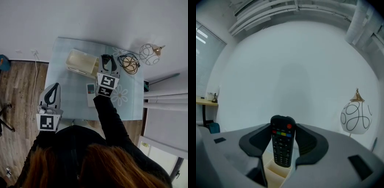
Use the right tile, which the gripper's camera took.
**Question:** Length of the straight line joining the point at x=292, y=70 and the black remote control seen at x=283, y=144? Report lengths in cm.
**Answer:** 44.2 cm

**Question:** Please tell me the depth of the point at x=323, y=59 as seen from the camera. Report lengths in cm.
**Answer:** 40.0 cm

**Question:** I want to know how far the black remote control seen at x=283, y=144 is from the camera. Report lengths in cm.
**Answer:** 8.2 cm

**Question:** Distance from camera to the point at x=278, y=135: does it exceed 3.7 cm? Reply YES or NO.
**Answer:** YES

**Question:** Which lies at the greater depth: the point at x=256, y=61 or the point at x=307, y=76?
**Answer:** the point at x=256, y=61

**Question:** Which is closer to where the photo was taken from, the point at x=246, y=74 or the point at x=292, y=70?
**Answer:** the point at x=292, y=70

